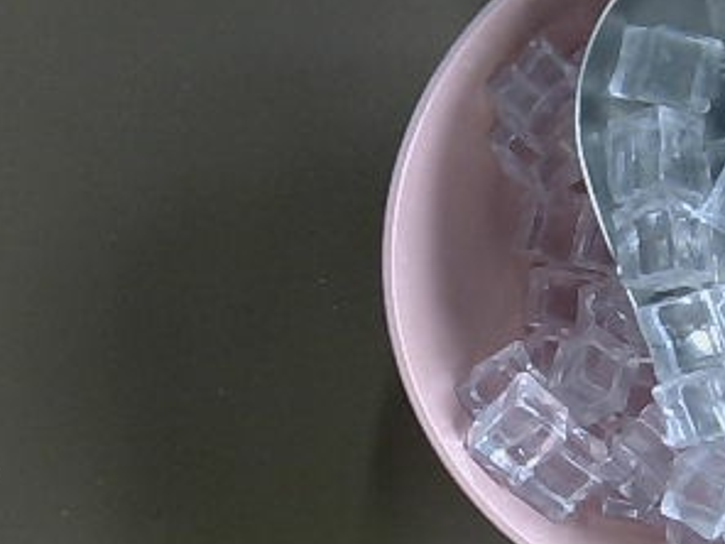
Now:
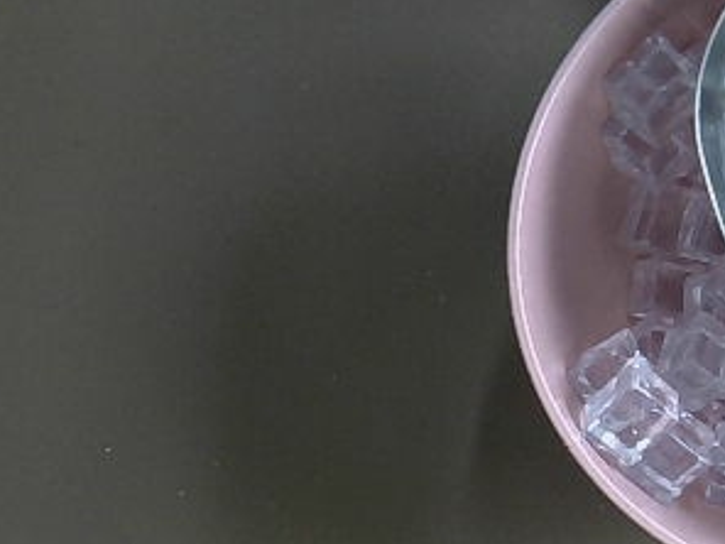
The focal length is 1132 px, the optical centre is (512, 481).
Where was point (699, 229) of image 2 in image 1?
[591, 237]
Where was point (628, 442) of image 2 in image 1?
[518, 460]
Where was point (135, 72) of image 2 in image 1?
[9, 73]
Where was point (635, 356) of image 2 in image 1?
[525, 370]
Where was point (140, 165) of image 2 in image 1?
[16, 170]
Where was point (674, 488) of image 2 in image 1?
[567, 506]
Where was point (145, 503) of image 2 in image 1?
[28, 523]
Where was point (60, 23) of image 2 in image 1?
out of view
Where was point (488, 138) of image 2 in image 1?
[380, 141]
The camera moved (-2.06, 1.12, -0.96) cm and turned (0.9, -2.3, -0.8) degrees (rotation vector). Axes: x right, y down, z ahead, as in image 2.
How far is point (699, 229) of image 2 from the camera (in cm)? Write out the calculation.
In image 1: (591, 237)
Lens distortion: small
With the camera's turn undone = (591, 237) rotated by (-0.9, 2.3, 0.8) degrees = (640, 256)
Disparity in x = 640 - 699 = -59 px
Pixels from centre = 640 - 512 = 128 px
Depth = (focal length * move right - pixels from centre * move ahead) / disparity = (1132 * (-2.06) - 128 * (-0.96)) / (-59) = (-2331.92 - (-122.88)) / (-59) = -2209.04 / (-59) = 37.4 cm
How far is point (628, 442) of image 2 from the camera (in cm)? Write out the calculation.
In image 1: (518, 460)
Lens distortion: small
With the camera's turn undone = (518, 460) rotated by (-0.9, 2.3, 0.8) degrees = (564, 478)
Disparity in x = 564 - 628 = -64 px
Pixels from centre = 564 - 512 = 52 px
Depth = (focal length * move right - pixels from centre * move ahead) / disparity = (1132 * (-2.06) - 52 * (-0.96)) / (-64) = (-2331.92 - (-49.92)) / (-64) = -2282 / (-64) = 35.7 cm
